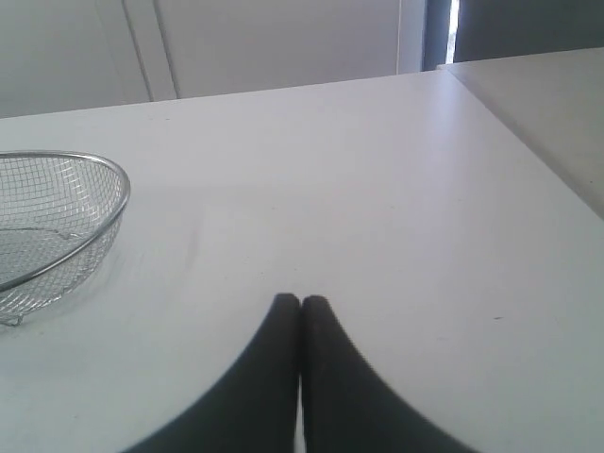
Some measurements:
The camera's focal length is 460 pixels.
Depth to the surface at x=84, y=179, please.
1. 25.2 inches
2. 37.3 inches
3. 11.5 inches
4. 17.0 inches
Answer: 4.
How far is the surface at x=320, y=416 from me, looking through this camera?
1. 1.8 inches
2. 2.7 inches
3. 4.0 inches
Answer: 2.
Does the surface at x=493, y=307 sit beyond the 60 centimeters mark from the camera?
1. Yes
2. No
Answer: 2.
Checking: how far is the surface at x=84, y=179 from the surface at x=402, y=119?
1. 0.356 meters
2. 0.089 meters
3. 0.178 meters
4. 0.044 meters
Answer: 1.
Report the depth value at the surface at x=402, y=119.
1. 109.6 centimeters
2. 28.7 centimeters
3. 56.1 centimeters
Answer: 3.
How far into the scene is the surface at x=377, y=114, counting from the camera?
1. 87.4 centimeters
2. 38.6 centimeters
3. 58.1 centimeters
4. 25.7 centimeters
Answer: 3.
